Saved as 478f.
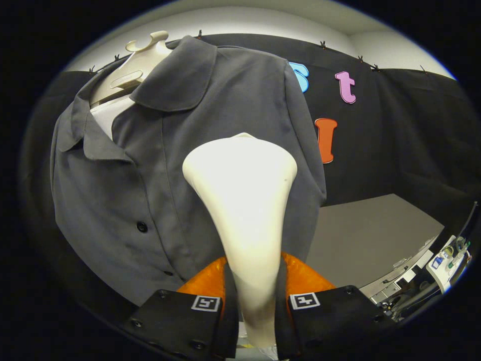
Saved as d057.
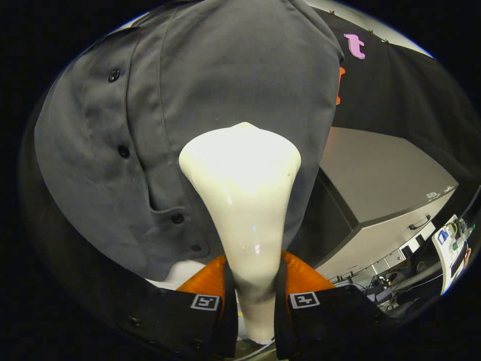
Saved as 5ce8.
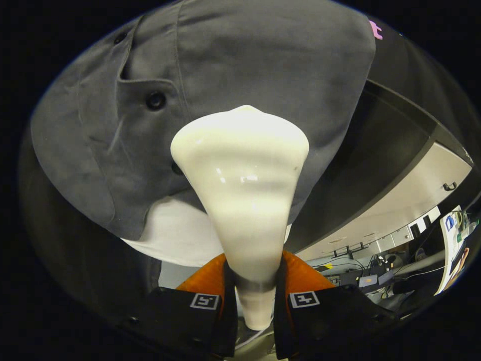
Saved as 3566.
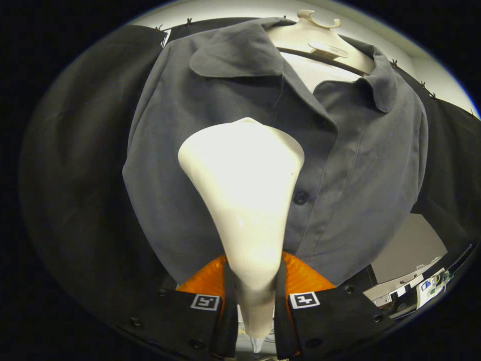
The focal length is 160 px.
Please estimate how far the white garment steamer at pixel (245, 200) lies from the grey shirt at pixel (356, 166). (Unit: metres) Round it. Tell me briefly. Estimated: 0.14 m.
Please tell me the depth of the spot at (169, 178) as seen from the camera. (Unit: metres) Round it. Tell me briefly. Roughly 0.18 m.
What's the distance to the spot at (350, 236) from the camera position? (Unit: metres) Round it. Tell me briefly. Roughly 0.20 m from the viewpoint.
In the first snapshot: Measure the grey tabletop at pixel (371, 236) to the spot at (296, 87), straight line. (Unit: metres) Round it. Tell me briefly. Somewhere around 0.44 m.
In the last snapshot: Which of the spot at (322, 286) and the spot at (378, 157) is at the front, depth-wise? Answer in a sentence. The spot at (322, 286) is closer.
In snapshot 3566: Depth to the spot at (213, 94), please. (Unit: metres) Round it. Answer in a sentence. I'd estimate 0.13 m.
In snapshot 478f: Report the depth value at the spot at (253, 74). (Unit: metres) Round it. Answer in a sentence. I'd estimate 0.15 m.
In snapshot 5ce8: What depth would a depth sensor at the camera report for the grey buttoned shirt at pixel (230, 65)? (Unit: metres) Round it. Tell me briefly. Maybe 0.08 m.
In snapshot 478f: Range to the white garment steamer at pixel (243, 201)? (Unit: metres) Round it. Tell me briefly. Somewhere near 0.11 m.
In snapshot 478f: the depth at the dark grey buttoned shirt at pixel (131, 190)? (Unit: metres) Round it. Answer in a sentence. The dark grey buttoned shirt at pixel (131, 190) sits about 0.16 m away.
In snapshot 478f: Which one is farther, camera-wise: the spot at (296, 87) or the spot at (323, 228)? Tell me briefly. Looks like the spot at (323, 228).
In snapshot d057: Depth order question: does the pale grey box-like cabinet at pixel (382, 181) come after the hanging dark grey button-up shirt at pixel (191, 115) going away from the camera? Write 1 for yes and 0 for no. 1
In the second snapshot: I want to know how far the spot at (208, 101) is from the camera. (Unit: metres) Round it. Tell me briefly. Around 0.12 m.
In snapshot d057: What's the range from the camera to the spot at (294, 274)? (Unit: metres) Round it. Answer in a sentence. The camera is 0.09 m from the spot at (294, 274).
